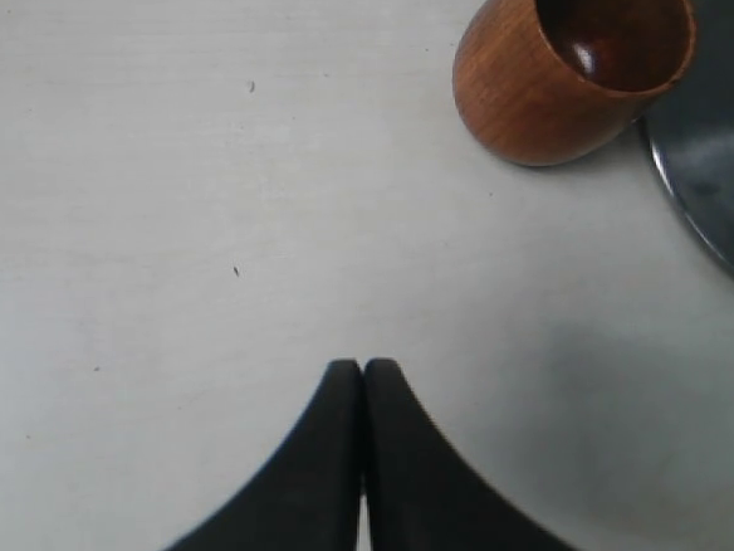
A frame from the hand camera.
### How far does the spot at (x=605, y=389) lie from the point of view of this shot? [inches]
roughly 10.8 inches

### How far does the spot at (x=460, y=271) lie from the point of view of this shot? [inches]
roughly 10.5 inches

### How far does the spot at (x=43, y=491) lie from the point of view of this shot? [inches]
roughly 8.4 inches

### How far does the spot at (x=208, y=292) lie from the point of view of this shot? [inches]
roughly 9.4 inches

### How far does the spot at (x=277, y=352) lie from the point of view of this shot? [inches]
roughly 9.5 inches

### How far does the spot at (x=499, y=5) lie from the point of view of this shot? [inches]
roughly 8.9 inches

